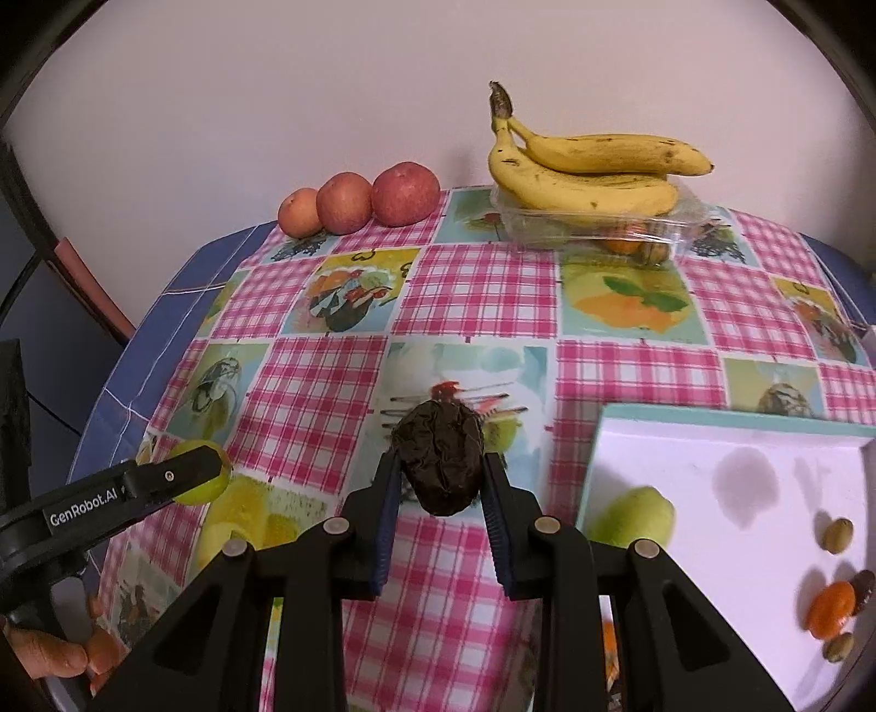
### What width must the gripper clear to close on the dark brown fruit at <439, 438>? No need to be exact.
3 centimetres.

